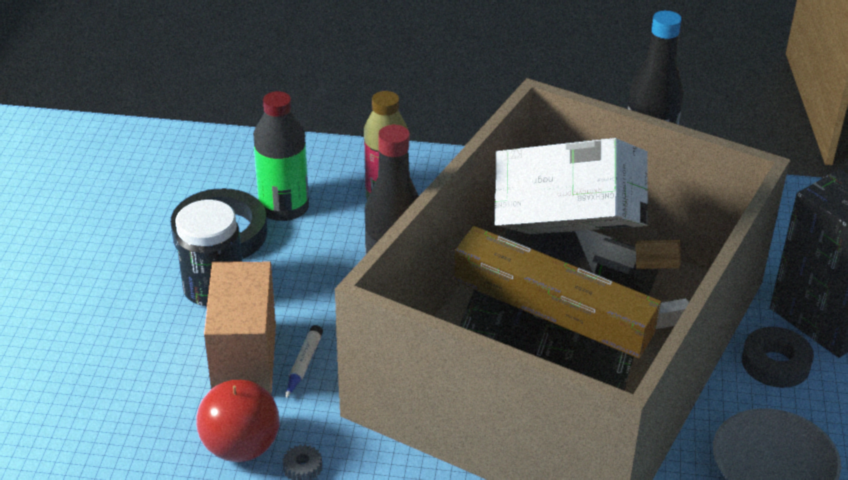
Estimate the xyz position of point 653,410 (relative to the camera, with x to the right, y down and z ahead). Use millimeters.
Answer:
(199, 148, 1193)

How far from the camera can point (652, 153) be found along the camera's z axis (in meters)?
1.48

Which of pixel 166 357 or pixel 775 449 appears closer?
pixel 775 449

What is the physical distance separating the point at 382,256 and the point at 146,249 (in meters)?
0.38

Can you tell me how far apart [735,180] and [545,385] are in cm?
39.0

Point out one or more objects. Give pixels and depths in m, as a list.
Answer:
- box [572,187]: 1.317 m
- bottle [281,160]: 1.539 m

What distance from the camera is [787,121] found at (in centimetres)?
284.4

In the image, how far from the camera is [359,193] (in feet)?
5.37

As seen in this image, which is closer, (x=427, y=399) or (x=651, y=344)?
(x=427, y=399)

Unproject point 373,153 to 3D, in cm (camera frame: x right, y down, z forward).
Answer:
(-5.8, -9.9, 157.1)

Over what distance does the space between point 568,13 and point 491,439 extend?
6.700 feet

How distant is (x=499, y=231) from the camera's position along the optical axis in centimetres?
157.1

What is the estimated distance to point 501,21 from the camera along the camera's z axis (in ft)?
10.28

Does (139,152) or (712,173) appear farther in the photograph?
(139,152)

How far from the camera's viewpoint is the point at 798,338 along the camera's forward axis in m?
1.43

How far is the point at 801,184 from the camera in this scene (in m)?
1.66

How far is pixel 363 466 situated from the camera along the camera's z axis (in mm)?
1315

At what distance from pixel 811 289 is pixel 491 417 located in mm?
398
